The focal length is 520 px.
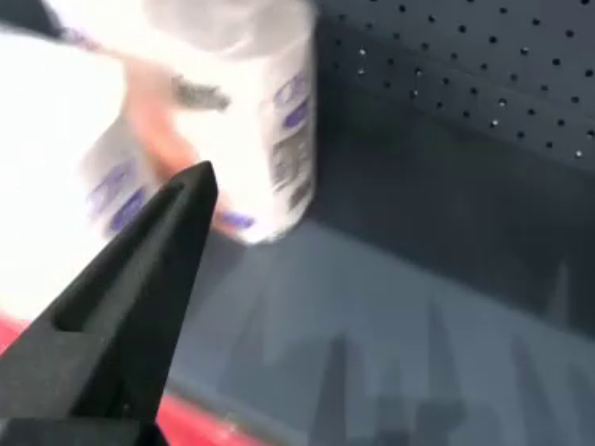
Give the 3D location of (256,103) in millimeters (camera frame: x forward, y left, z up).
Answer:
(244, 18, 55)

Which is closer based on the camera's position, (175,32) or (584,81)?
(175,32)

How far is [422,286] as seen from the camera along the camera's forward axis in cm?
33.5

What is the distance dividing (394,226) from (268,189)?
4.18 inches

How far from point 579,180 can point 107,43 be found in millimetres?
351

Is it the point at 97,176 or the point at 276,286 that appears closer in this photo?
the point at 97,176

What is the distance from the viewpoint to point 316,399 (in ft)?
0.947

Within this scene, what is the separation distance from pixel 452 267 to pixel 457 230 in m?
0.032

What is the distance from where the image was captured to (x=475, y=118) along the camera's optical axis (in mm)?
414

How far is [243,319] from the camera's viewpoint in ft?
1.040

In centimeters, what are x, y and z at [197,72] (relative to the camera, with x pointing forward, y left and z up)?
(23.5, 4.3, 6.7)

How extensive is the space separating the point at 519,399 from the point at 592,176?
20.8cm

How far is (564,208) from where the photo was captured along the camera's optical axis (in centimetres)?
37.9

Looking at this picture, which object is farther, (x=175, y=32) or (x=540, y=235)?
(x=540, y=235)

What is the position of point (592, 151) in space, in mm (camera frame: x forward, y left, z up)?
(381, -232, 56)

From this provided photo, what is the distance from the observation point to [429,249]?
0.352 m

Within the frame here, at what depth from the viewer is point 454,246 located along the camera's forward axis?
0.355 metres

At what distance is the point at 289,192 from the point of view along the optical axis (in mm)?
319

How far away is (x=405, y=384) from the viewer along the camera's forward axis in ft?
0.967

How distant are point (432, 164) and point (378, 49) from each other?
104 millimetres

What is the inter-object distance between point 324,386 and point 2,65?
0.694ft
